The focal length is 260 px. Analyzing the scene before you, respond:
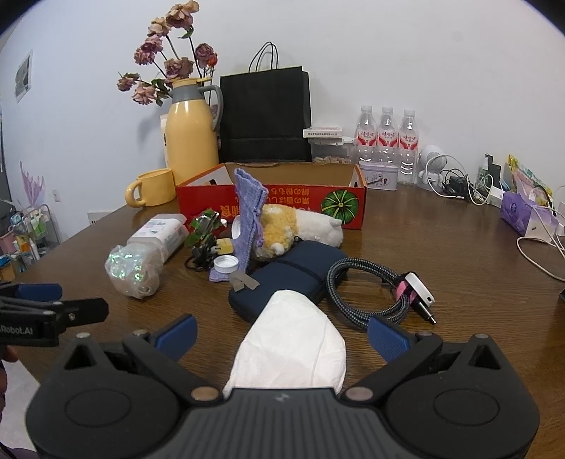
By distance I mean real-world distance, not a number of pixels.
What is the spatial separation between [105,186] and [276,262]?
47.85 inches

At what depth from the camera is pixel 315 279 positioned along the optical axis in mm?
252

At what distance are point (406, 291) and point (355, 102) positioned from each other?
0.651 m

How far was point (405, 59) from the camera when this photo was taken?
1.803 ft

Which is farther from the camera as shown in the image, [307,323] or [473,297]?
[473,297]

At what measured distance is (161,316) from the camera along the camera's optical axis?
246 millimetres

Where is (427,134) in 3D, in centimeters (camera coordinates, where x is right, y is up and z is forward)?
(43.5, 36.4, 64.5)

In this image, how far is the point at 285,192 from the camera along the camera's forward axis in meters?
0.403

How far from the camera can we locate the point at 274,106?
0.628 m

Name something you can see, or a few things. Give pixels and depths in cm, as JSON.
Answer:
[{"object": "white tissue", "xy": [293, 353], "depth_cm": 18.2}]

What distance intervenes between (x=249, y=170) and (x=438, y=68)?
654 millimetres

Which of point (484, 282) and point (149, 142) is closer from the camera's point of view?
point (484, 282)

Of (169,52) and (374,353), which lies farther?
(169,52)

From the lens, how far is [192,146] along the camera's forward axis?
592 millimetres

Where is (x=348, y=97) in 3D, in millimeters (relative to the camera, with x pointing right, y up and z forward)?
(194, 466, 661)

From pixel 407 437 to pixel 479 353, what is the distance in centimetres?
5.5

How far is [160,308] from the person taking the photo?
0.844 feet

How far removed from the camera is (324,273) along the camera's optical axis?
0.262 metres
